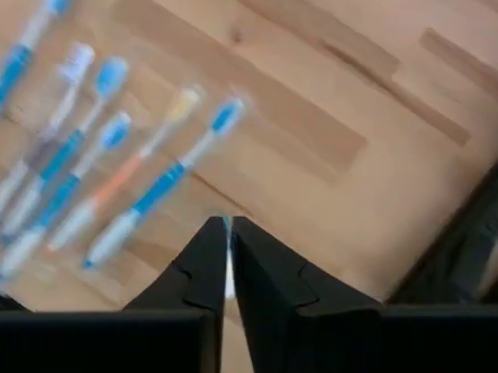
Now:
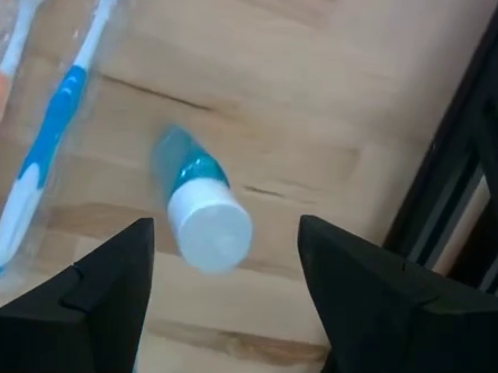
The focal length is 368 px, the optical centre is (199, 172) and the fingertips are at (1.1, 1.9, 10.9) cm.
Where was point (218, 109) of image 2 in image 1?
[247, 209]
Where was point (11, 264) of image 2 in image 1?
[97, 264]
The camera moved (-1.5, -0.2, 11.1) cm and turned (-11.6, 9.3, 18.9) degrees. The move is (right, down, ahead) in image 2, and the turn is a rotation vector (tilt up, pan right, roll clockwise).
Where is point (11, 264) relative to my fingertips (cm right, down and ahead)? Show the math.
Match in image 1: (97, 264)
Lens distortion: small
With the camera's turn undone = (97, 264) rotated by (11.6, -9.3, -18.9) degrees = (60, 230)
Shift in x = 60 - 11 = 49 px
Pixels from centre = 60 - 199 = -139 px
Depth = (focal length * move right - pixels from centre * move ahead) / shift = (368 * (-1.5) - (-139) * 11.1) / 49 = (-552 - (-1542.9)) / 49 = 990.9 / 49 = 20.2 cm
Right of the camera = (x - centre x) * depth / focal length = (11 - 199) * 20.2 / 368 = -10.3 cm
Down from the camera = (y - centre y) * depth / focal length = (264 - 172) * 20.2 / 368 = 5.0 cm
Offset = (right, down, depth) - fingertips = (-10.3, 5.0, 20.2) - (1.1, 1.9, 10.9) = (-11.4, 3.1, 9.3) cm
Between the fingers? no
